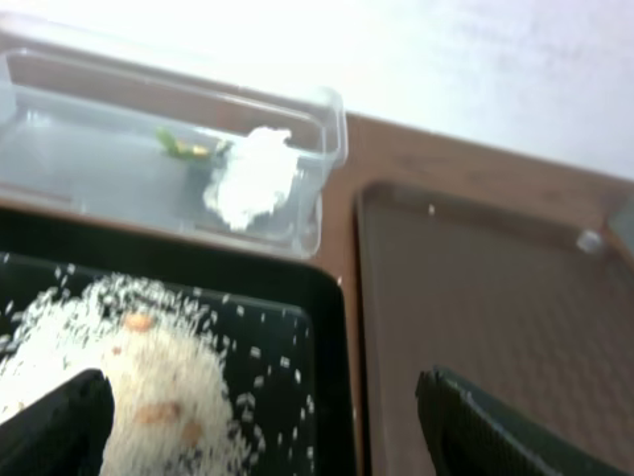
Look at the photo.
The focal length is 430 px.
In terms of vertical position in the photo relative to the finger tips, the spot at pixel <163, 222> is further up.
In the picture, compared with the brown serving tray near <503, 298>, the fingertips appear lower.
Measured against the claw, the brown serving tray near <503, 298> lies right.
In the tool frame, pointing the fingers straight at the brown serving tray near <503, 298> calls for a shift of 221 mm right and 148 mm down.
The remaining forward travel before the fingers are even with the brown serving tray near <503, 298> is 256 mm.
